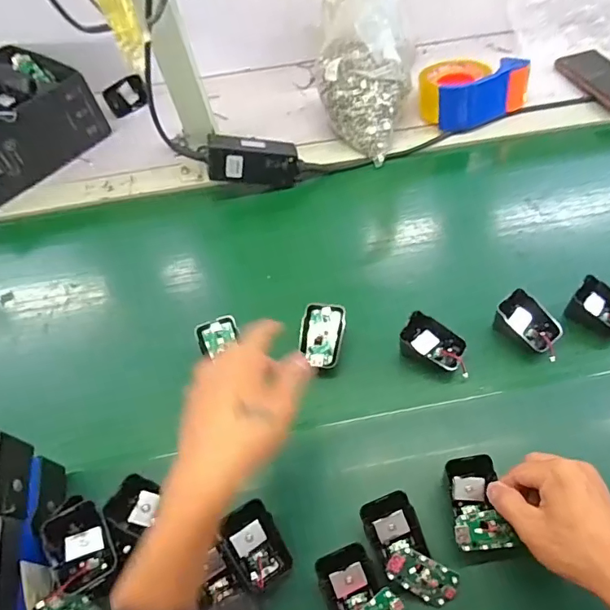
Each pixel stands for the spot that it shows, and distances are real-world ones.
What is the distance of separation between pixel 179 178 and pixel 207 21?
452mm

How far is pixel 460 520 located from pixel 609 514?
0.371 ft

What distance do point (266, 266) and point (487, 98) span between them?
403mm

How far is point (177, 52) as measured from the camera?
24.34 inches

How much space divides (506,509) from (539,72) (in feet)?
2.49

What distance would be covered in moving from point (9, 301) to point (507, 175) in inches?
29.55

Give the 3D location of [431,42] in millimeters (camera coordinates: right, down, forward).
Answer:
(236, -462, 905)

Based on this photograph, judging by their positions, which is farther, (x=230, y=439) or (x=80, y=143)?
(x=80, y=143)

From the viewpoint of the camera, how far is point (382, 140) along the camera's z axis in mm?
701

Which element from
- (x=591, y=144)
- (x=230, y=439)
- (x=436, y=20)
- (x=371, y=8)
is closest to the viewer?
(x=230, y=439)

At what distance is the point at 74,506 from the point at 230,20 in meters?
0.94

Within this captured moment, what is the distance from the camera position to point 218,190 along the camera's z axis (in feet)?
2.41

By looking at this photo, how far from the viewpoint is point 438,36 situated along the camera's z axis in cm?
90.1

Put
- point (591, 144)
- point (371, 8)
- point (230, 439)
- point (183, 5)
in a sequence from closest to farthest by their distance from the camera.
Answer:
1. point (230, 439)
2. point (371, 8)
3. point (591, 144)
4. point (183, 5)

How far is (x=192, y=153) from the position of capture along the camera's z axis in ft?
2.20

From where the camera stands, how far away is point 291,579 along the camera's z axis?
37.9 centimetres

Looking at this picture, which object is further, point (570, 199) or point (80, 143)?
point (80, 143)

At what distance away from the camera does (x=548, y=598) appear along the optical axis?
1.149ft

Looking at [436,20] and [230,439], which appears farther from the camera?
[436,20]

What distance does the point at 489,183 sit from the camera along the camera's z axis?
79.1 centimetres

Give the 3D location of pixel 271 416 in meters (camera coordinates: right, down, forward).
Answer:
(-0.020, 0.076, 0.312)

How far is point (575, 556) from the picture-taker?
285 mm

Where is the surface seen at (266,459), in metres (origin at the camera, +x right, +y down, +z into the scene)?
(-0.023, 0.101, 0.297)
